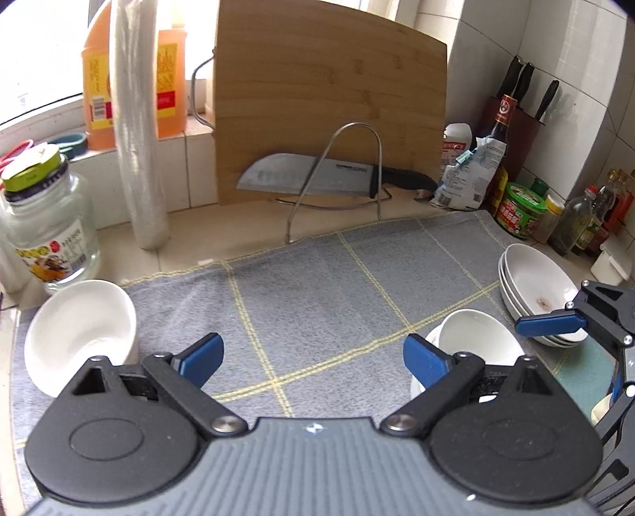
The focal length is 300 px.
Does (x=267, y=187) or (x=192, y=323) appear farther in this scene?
(x=267, y=187)

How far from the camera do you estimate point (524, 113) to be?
428 millimetres

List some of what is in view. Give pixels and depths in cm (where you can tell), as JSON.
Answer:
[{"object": "knife rack", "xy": [337, 183], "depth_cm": 35.8}, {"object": "lone empty bowl", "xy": [76, 334], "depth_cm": 20.0}, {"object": "glass jar", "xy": [48, 234]}]

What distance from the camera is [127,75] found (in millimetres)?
184

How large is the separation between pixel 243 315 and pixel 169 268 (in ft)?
0.356

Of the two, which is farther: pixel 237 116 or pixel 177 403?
pixel 237 116

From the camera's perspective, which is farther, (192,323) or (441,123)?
(441,123)

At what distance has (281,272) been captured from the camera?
32.5 centimetres

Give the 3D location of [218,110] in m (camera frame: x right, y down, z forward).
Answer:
(-0.098, -0.158, 0.262)

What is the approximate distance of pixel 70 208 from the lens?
21.1cm

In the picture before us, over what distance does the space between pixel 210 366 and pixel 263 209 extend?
0.318m

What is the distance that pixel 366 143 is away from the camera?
35.3 centimetres

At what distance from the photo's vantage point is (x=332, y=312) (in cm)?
29.7

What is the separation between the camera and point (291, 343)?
0.867 ft

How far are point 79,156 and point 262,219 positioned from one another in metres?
0.266

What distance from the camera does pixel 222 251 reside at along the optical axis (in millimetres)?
337

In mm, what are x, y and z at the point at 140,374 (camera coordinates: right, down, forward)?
(-59, 37, 83)

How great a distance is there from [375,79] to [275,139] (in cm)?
16.0
